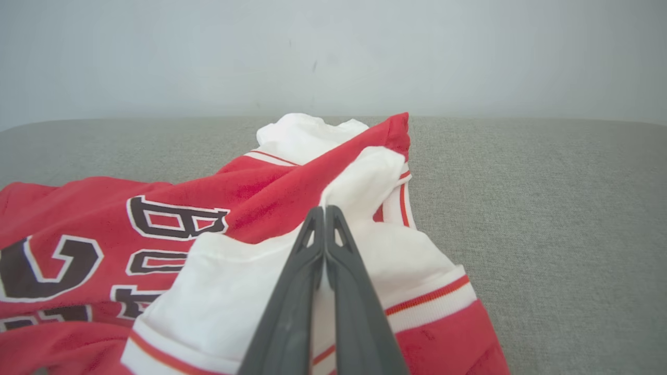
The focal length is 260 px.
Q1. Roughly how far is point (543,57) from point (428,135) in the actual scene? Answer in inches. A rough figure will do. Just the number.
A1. 9

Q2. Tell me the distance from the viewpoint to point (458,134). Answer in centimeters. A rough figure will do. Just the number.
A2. 27

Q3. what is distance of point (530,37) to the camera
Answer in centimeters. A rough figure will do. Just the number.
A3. 33

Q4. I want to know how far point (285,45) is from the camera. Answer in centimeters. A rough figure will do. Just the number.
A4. 39

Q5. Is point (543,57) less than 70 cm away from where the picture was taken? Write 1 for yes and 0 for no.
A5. 1

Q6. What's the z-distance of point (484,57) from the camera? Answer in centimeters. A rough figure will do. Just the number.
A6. 36

